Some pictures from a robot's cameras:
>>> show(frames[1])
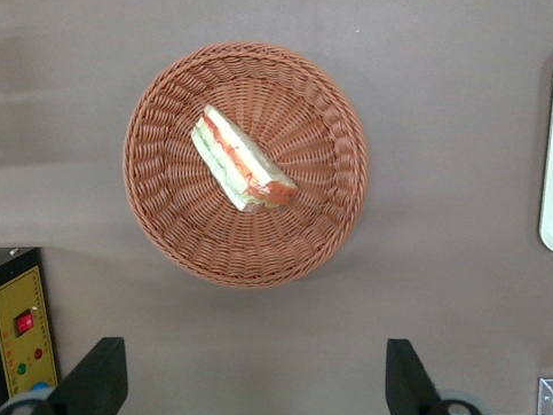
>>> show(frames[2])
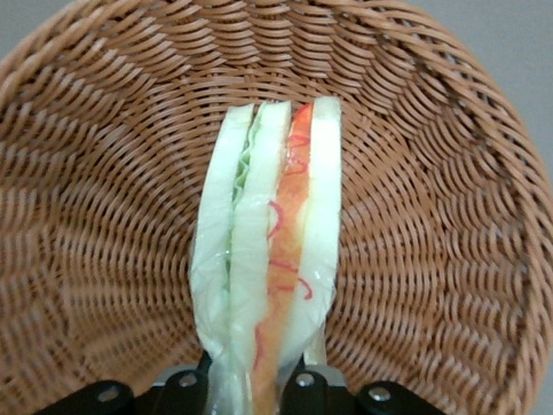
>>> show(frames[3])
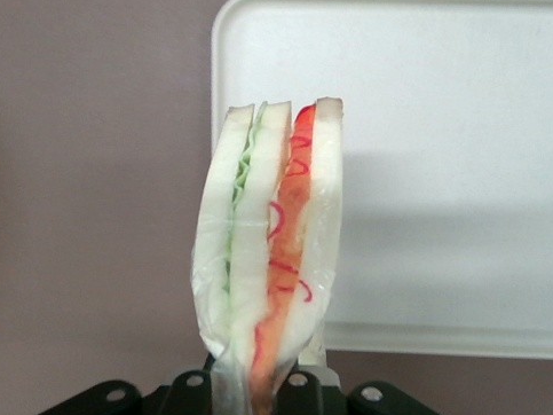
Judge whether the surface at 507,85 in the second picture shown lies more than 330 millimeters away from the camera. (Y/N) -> N
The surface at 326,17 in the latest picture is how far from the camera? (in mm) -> about 317 millimeters
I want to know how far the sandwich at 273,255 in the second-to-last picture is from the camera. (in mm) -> about 135 millimeters
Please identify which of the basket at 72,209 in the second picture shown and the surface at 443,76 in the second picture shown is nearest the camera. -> the surface at 443,76 in the second picture shown
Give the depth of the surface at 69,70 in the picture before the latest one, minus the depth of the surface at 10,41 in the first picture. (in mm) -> -363 millimeters
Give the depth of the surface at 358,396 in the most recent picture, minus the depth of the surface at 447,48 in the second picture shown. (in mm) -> -80 millimeters
